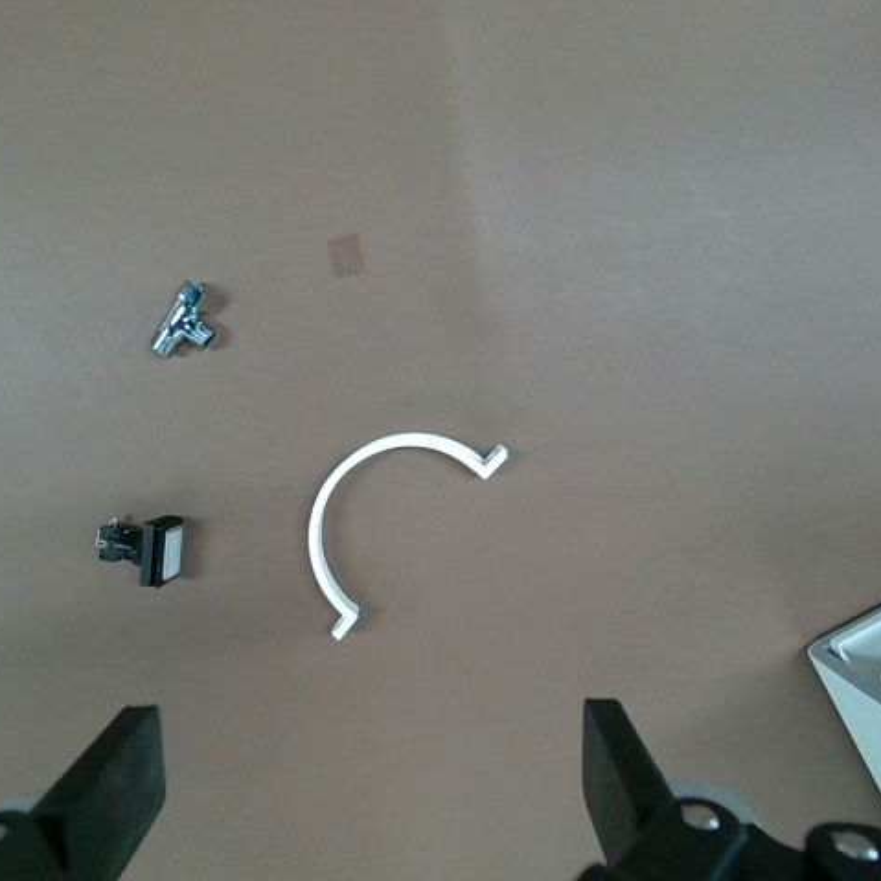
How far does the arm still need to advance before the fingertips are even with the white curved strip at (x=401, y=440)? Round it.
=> about 39 centimeters
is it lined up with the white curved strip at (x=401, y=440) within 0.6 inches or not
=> no
